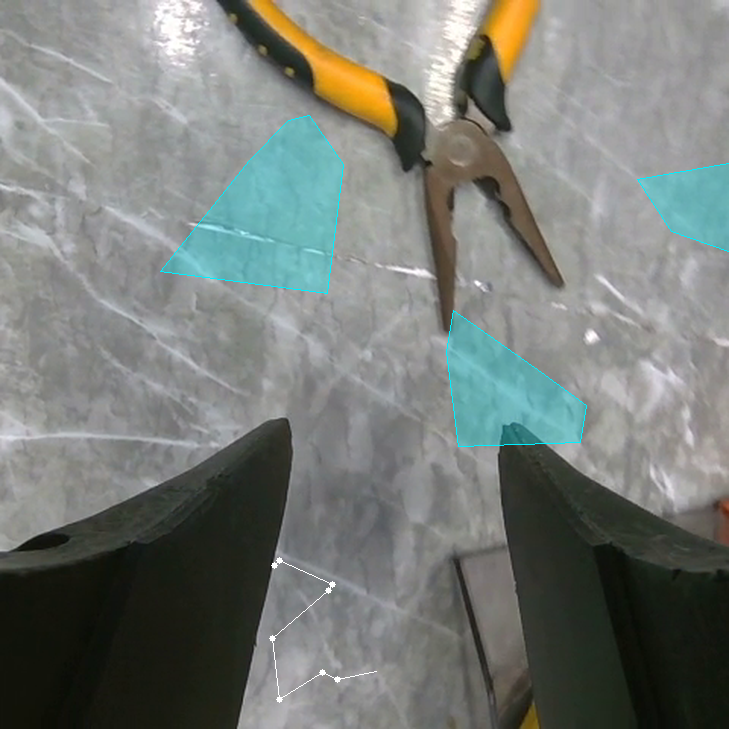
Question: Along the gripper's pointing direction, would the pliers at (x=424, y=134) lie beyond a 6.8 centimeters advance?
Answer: yes

